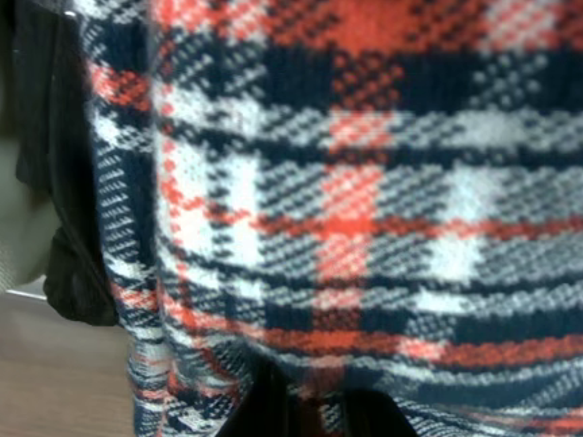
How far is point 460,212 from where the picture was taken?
0.203 feet

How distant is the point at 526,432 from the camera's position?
83 millimetres

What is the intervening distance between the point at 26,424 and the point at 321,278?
0.215 metres

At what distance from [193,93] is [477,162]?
0.040m

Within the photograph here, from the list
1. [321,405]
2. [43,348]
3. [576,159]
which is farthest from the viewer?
[43,348]

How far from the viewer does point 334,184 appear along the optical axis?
0.062 metres

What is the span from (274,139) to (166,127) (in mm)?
17

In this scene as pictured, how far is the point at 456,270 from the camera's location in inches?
2.56

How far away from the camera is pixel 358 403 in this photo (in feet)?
0.235

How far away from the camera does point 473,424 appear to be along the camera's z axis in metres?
0.083

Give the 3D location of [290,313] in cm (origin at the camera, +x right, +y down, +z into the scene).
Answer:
(0.0, 1.6, 7.2)

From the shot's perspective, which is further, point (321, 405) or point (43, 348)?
point (43, 348)

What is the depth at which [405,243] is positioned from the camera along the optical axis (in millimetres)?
65

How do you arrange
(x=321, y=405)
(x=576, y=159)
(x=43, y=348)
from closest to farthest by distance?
(x=576, y=159) < (x=321, y=405) < (x=43, y=348)

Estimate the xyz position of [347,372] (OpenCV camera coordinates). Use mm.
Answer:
(10, 27, 76)

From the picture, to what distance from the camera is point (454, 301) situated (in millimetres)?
67

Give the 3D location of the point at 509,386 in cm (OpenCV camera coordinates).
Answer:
(3.8, 2.9, 7.3)

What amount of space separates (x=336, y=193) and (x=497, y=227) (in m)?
0.024

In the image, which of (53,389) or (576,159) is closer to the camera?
(576,159)

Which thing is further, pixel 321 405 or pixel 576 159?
pixel 321 405

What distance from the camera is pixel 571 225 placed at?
0.203 feet

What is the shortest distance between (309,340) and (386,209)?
0.027m
